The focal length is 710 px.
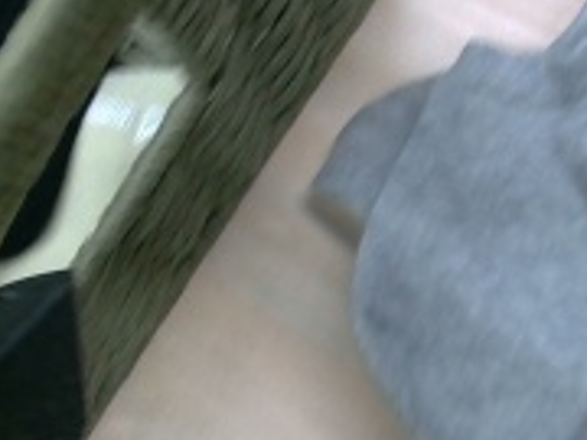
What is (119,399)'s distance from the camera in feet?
0.687

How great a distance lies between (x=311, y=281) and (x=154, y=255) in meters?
0.053

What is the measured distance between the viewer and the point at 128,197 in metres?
0.149

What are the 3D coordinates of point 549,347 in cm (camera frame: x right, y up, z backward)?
(7.1, -3.6, -19.3)

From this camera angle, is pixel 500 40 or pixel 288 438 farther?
pixel 500 40

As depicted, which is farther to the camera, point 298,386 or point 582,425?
point 298,386

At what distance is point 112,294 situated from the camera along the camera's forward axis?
0.539 ft

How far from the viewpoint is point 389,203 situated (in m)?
0.204

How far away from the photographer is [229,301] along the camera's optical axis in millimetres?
212

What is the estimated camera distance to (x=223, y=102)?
16.7cm

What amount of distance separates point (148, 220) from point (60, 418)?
8.3cm

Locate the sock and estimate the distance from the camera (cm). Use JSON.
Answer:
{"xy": [516, 288], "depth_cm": 19.9}

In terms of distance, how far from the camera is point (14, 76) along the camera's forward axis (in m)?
0.104

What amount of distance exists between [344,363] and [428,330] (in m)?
0.027

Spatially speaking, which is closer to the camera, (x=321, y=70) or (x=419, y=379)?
(x=419, y=379)

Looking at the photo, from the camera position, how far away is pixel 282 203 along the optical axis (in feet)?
0.713

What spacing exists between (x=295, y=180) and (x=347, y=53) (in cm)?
4.4

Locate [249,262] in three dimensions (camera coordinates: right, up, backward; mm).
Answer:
(-13, -13, -214)

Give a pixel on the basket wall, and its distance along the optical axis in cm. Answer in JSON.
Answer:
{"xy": [272, 79], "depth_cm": 18.9}
